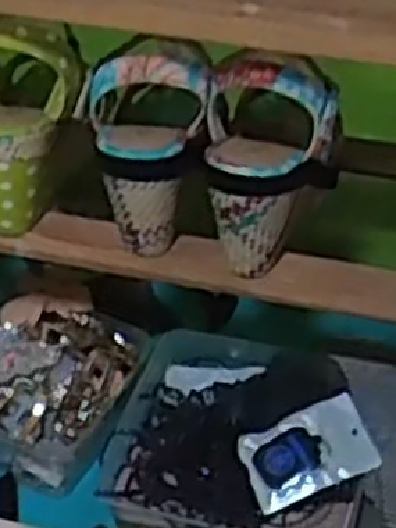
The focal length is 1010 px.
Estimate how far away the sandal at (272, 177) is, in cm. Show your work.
Edge pixels: (278, 51), (258, 277)
Real size ~ 14.9 cm
Size in pixels = sqrt((278 - 258)**2 + (277 - 51)**2) = 227 px
Distance from the camera = focal length * real size / size in pixels = 1010 * 14.9 / 227 = 66.3 cm
